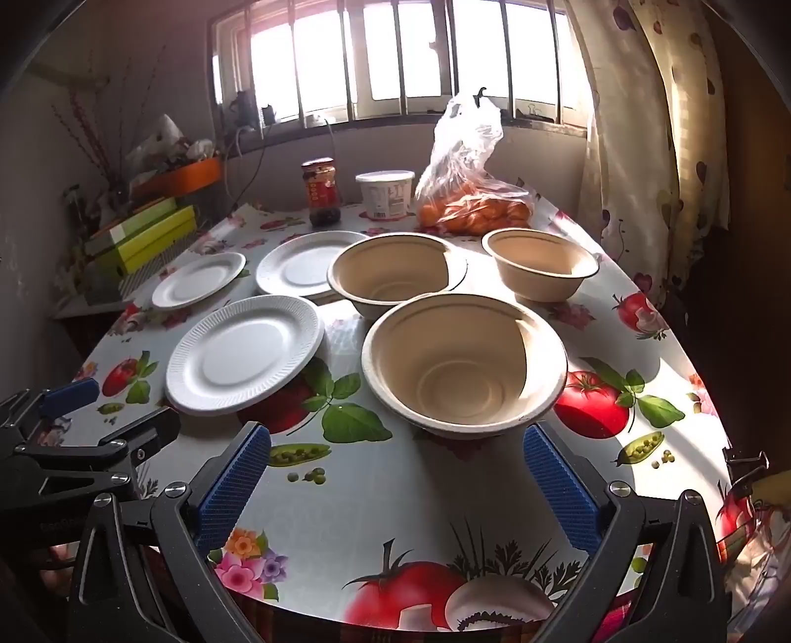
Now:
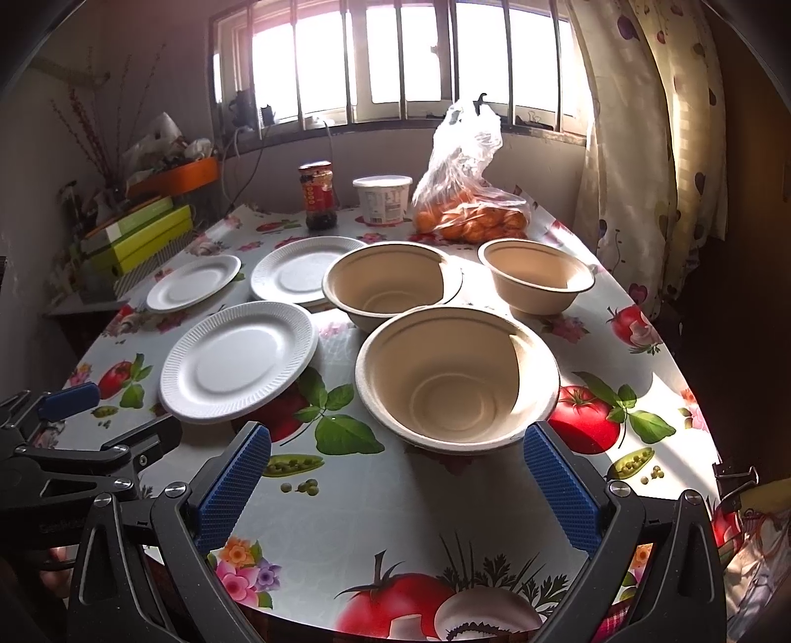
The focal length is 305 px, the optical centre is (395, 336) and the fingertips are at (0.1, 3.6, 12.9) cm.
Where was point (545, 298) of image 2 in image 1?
[550, 284]
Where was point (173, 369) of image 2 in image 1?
[179, 364]
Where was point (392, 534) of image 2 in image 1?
[401, 522]
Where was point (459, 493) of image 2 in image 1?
[468, 479]
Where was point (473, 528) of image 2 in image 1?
[483, 514]
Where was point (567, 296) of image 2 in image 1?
[572, 282]
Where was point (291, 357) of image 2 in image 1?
[297, 348]
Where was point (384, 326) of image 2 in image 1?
[390, 313]
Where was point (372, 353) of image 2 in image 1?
[377, 340]
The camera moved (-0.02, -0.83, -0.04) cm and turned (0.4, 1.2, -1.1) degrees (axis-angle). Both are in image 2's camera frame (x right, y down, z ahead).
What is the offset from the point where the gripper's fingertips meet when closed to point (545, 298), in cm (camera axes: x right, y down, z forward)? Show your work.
In image 1: (550, 284)
Lens distortion: too large to triangulate
Estimated depth ≈ 25.8 cm
Right of the camera ≈ 14.0 cm
Down from the camera ≈ -3.5 cm
From the fingertips = (right, down, depth) - fingertips = (14.0, -3.5, 25.8) - (0.1, 3.6, 12.9) = (13.9, -7.1, 12.9) cm
Would closing now pinch that exact spot? no
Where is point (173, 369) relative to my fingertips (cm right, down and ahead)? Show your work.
In image 1: (179, 364)
Lens distortion: too large to triangulate
Estimated depth ≈ 25.1 cm
Right of the camera ≈ -22.7 cm
Down from the camera ≈ 3.5 cm
From the fingertips = (right, down, depth) - fingertips = (-22.7, 3.5, 25.1) - (0.1, 3.6, 12.9) = (-22.8, -0.1, 12.2) cm
Would closing now pinch that exact spot? no
